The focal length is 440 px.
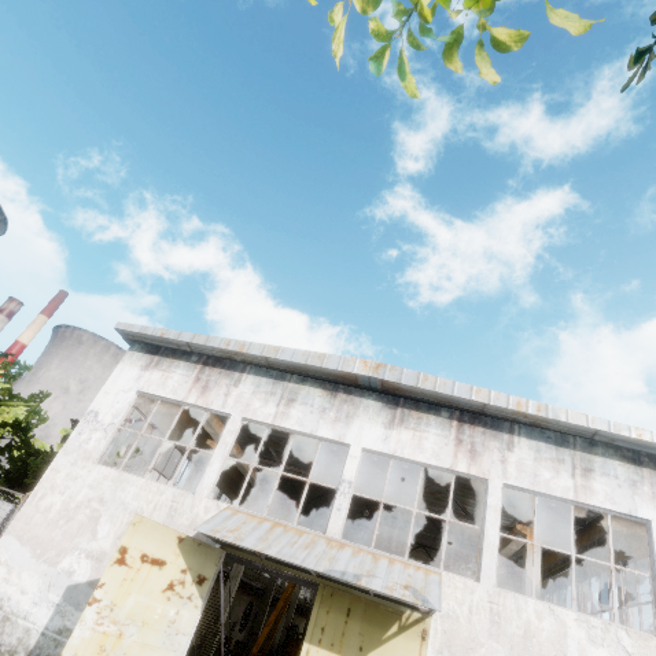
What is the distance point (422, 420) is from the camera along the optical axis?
1383cm

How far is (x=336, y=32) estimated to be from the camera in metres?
2.38

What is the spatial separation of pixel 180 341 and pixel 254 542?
25.4ft

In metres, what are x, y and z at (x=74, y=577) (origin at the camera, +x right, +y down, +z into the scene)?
(-6.87, 6.77, 12.45)

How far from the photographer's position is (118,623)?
10.2m

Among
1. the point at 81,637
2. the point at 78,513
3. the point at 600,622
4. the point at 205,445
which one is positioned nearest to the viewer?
the point at 81,637

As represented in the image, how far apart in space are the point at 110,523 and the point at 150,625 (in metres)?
3.51

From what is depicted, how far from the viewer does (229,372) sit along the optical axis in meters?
15.7

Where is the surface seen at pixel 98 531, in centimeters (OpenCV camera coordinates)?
(-659, 584, 1307)

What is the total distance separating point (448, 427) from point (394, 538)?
23.6 metres

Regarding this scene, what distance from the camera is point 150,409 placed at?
1835 centimetres

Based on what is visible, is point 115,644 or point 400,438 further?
point 400,438

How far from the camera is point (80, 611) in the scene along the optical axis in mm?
11946

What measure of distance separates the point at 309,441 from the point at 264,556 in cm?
924

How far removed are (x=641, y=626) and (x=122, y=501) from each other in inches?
627

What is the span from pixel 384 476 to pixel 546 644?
1204 cm

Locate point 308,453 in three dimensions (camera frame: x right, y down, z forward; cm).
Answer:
(-90, 593, 2113)

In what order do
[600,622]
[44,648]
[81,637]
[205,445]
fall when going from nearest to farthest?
[81,637] → [600,622] → [44,648] → [205,445]

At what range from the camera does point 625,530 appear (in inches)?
584

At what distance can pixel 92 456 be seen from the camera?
14.5 m

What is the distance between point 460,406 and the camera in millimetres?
13946

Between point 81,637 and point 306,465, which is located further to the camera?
point 306,465

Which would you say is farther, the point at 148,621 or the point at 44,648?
the point at 44,648
